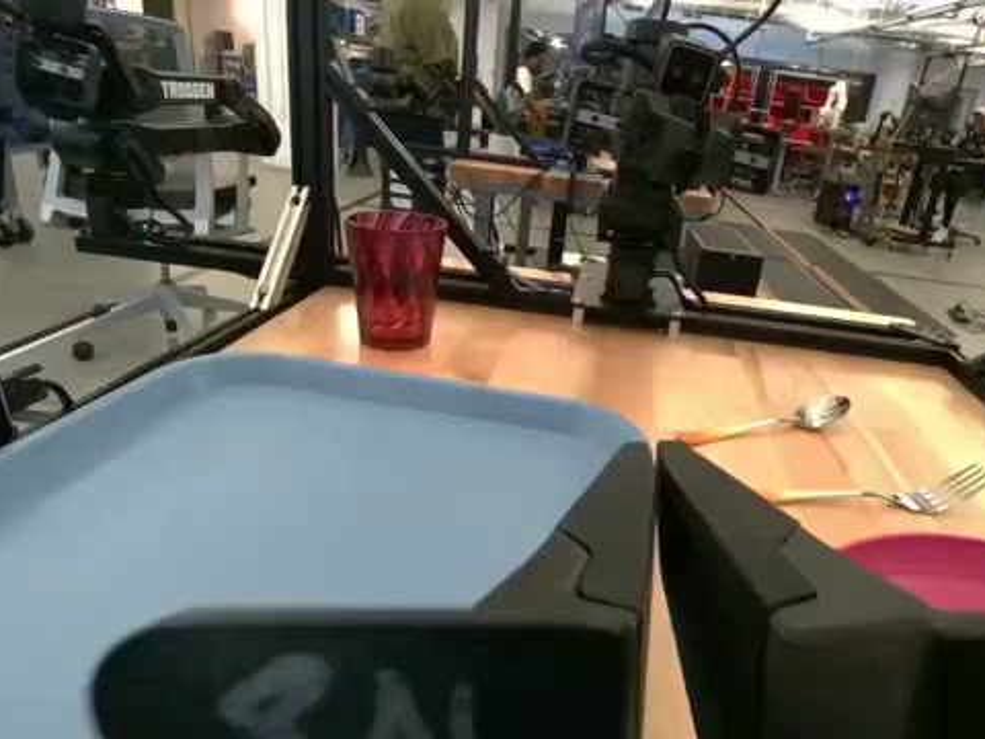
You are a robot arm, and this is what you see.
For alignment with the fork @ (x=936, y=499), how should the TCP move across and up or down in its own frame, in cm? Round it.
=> right 24 centimeters, down 20 centimeters
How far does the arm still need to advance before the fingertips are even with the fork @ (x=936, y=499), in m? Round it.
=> about 0.31 meters
